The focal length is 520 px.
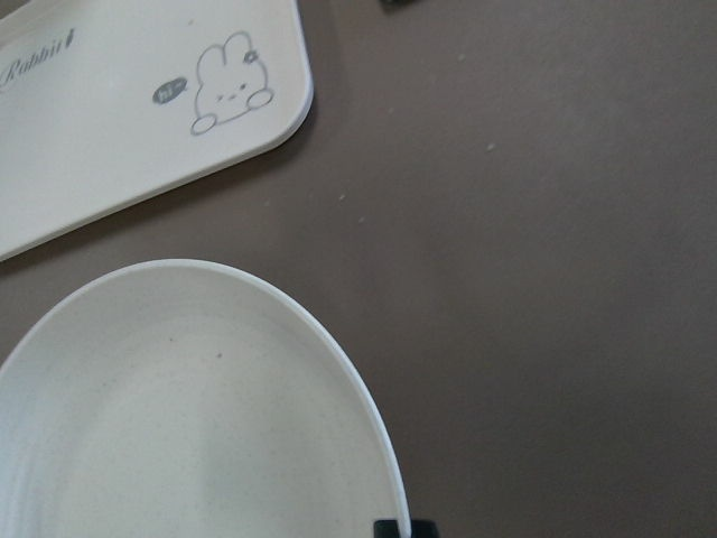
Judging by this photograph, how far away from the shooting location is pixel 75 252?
0.354 metres

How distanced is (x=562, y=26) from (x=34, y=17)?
0.423m

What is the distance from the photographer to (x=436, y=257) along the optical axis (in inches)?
10.05

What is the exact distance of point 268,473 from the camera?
7.80 inches

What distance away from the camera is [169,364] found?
0.220 m

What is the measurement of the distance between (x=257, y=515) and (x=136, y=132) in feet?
0.883

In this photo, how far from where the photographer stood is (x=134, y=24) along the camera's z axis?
38.2 cm

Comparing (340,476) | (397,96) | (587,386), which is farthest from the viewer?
(397,96)

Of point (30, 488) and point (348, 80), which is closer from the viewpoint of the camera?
point (30, 488)

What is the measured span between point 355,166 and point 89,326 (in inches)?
6.05

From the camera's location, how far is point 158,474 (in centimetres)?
21.4

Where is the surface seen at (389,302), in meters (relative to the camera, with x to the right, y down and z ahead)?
(0.015, 0.018, 0.259)

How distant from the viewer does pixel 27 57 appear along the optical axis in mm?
425

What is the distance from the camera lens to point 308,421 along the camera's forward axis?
19.8cm

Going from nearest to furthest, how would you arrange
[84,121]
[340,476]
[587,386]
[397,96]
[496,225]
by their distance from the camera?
[340,476]
[587,386]
[496,225]
[397,96]
[84,121]

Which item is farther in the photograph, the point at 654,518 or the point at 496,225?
the point at 496,225

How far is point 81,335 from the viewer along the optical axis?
0.718ft

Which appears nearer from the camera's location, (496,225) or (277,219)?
(496,225)

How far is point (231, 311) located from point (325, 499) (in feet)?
0.266

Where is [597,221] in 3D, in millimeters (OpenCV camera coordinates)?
(107, -20, 231)

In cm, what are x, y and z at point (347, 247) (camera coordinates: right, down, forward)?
(-0.6, -1.1, 27.5)

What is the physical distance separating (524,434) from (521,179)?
0.383 feet

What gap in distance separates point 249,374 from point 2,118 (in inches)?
14.24
